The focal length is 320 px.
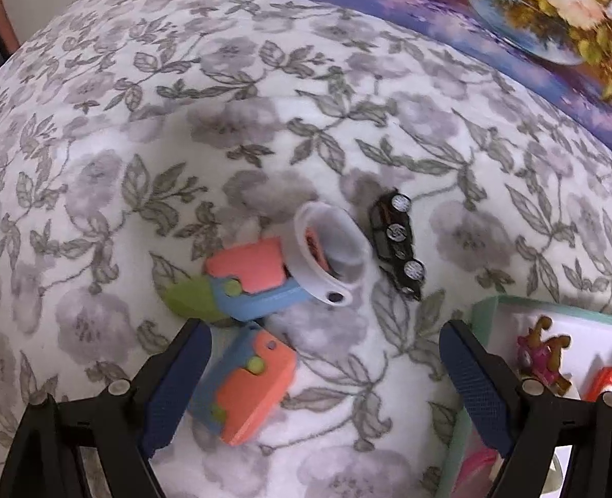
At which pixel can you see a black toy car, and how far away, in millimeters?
(397, 239), 187 millimeters

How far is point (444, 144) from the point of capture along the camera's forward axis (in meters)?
0.25

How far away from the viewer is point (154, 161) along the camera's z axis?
0.761ft

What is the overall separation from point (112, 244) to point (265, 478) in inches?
7.68

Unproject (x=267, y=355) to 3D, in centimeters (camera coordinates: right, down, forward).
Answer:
(-2.2, 6.0, 17.0)

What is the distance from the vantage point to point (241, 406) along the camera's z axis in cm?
15.9

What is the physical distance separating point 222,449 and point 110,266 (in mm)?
149

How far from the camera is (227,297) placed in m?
0.18

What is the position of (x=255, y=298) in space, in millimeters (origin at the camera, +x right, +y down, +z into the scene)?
(-30, 29, 183)

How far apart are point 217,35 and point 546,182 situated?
393 mm

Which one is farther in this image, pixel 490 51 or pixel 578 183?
pixel 490 51

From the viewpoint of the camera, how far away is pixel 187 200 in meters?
0.22

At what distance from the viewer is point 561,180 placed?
24.7cm

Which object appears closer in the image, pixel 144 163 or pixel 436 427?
pixel 436 427

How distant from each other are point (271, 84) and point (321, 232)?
16.2 cm

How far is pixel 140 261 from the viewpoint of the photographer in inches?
8.05

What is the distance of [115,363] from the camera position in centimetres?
17.9

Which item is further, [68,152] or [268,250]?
[68,152]
